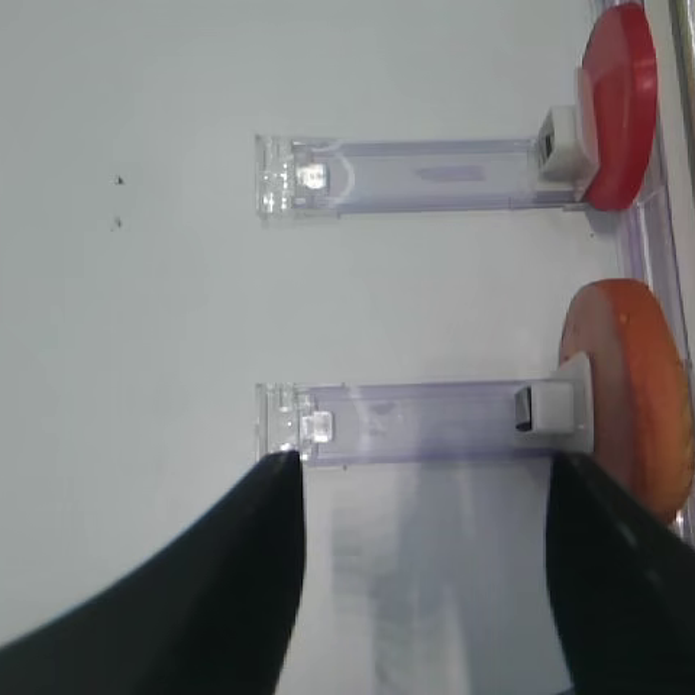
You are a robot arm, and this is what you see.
Input: Where does the tomato slice @ (621,102) sit laterally compared with the fingertips in cm?
Output: right by 7
Input: After a 10 centimetres push forward along its pointing axis, is the end effector still shy of the tomato slice @ (621,102)? Reply YES or NO.
Output: YES
